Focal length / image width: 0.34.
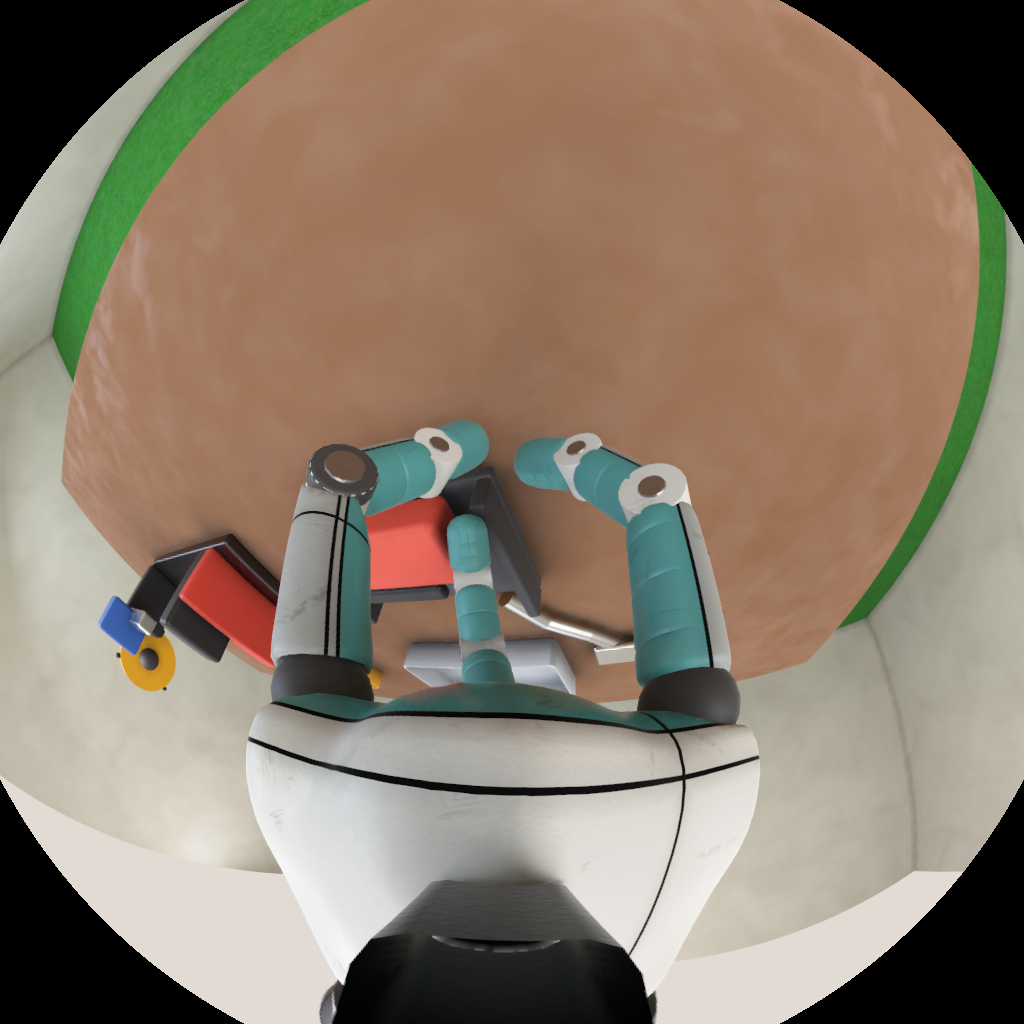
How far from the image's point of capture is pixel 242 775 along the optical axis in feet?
5.395

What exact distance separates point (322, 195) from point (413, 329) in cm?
7.7

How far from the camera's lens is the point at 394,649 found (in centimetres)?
36.8

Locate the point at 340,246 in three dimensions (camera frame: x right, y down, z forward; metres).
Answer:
(-0.070, -0.109, 0.101)

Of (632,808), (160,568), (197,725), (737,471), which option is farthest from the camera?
(197,725)

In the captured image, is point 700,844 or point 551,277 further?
point 551,277

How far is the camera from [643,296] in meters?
0.111

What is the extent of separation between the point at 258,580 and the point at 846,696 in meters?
3.381

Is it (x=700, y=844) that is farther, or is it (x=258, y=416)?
(x=258, y=416)

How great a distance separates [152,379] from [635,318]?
1.001 feet

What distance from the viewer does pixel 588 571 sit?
23.0 cm

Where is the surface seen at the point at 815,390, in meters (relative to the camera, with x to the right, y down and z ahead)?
(0.152, -0.061, 0.120)

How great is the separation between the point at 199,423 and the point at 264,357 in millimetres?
93

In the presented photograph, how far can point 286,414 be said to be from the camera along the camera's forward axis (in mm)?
161

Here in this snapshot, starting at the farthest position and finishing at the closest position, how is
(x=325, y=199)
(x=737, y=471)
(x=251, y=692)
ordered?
(x=251, y=692)
(x=737, y=471)
(x=325, y=199)

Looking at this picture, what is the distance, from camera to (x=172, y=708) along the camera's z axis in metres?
1.338

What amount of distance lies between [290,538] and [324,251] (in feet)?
0.412

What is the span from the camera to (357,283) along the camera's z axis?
0.114 m

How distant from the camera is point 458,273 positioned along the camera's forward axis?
11.2 cm

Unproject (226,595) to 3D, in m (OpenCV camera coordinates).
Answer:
(-0.271, 0.079, 0.246)

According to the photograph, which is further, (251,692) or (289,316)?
(251,692)

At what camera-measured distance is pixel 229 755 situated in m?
1.626

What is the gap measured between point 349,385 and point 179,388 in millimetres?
144
